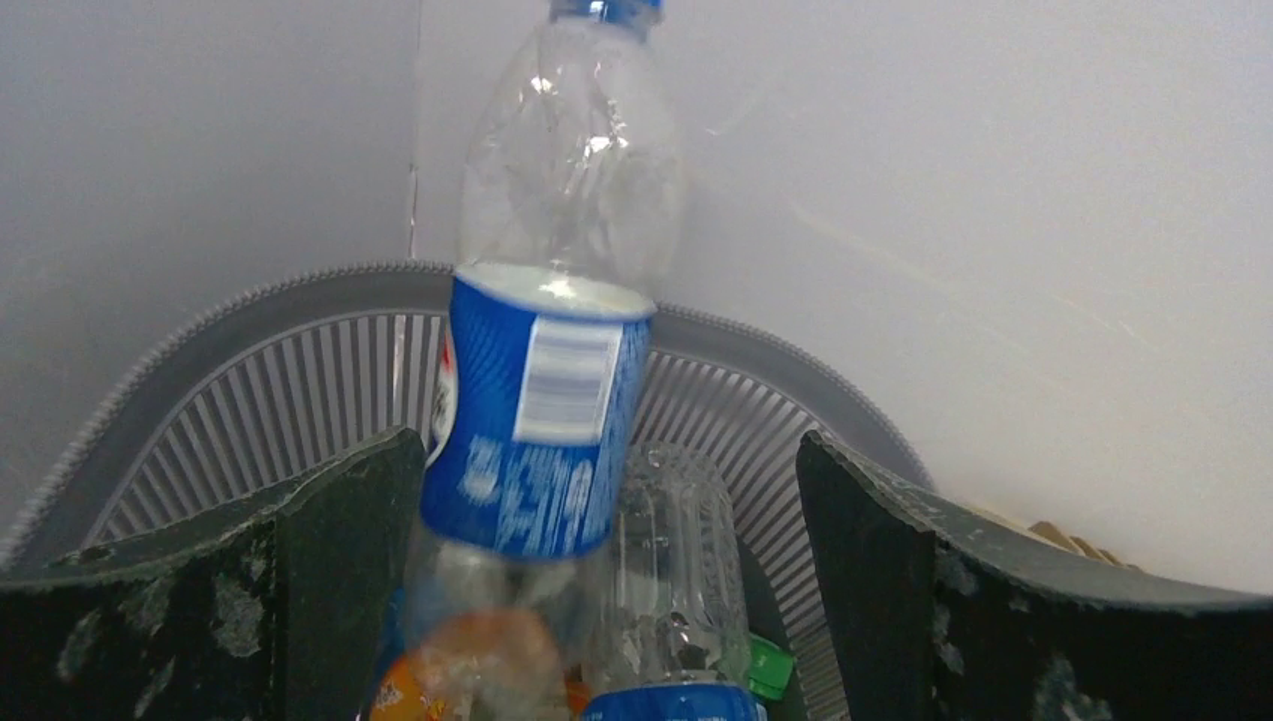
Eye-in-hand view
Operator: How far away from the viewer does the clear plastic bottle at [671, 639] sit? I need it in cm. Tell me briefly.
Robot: About 22.4 centimetres from the camera.
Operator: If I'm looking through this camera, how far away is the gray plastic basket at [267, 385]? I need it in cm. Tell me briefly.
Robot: Depth: 20.3 centimetres.
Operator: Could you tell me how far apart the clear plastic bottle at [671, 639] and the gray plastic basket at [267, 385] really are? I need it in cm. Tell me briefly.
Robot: Looks like 15.7 centimetres.
